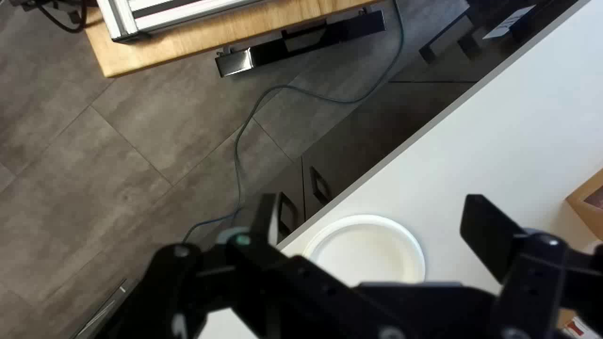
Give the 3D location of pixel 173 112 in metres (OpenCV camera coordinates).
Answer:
(-0.545, -0.246, 1.439)

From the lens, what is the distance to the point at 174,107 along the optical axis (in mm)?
1433

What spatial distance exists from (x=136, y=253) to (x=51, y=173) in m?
0.509

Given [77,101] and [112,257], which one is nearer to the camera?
[77,101]

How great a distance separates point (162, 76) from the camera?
55.03 inches

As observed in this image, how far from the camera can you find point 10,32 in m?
1.341

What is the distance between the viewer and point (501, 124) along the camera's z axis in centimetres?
56.2

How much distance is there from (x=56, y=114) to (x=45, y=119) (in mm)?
52

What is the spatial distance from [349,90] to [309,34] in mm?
286

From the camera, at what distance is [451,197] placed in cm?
59.3

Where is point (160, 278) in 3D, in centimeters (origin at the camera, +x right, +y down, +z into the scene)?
(-4.0, 3.0, 9.6)

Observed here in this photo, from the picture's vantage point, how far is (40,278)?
1.658m

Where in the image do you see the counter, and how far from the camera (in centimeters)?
(489, 146), 57.1 centimeters

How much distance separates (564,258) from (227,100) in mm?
1407

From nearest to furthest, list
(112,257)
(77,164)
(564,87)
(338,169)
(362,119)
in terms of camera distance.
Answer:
1. (564,87)
2. (338,169)
3. (362,119)
4. (77,164)
5. (112,257)

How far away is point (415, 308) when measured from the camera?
0.287ft

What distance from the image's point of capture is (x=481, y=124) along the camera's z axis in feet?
1.840

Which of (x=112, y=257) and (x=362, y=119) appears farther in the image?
(x=112, y=257)
